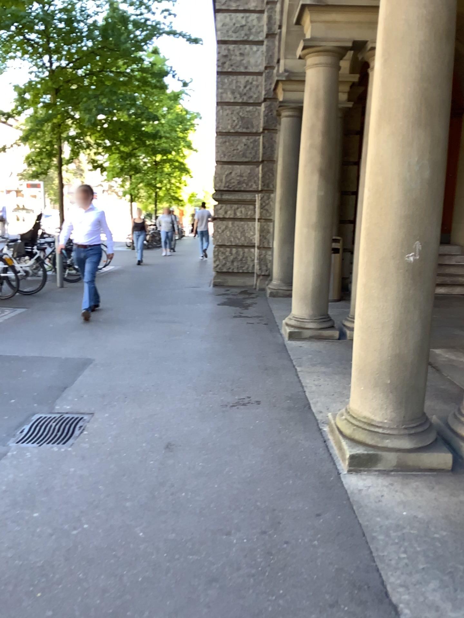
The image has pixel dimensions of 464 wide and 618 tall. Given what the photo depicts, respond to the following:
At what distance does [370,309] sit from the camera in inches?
110

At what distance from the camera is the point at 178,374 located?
4535mm

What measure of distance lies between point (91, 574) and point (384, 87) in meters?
2.62

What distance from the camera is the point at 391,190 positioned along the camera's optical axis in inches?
105

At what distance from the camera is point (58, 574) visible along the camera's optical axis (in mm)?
2006

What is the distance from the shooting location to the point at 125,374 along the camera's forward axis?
4.55 metres

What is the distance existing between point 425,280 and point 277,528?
4.83ft

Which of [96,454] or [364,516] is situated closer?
[364,516]

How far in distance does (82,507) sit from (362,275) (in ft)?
6.13

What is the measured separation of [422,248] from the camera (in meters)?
2.66

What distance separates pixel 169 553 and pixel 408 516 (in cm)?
111

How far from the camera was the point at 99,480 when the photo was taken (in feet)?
8.96

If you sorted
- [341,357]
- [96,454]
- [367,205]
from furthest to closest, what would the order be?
[341,357] > [96,454] > [367,205]

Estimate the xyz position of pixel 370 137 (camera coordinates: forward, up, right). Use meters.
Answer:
(2.69, 0.90, 0.73)

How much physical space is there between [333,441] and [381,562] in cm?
94

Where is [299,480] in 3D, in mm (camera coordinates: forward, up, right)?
(2701, -923, 355)

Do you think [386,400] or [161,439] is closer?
[386,400]

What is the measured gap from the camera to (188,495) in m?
2.58

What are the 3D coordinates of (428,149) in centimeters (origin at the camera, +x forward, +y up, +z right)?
(258, 80, 99)

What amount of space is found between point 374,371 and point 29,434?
2.21 metres

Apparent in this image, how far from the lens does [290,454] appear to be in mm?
3000

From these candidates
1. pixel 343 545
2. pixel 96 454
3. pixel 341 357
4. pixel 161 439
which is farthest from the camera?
pixel 341 357

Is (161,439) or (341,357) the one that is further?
(341,357)
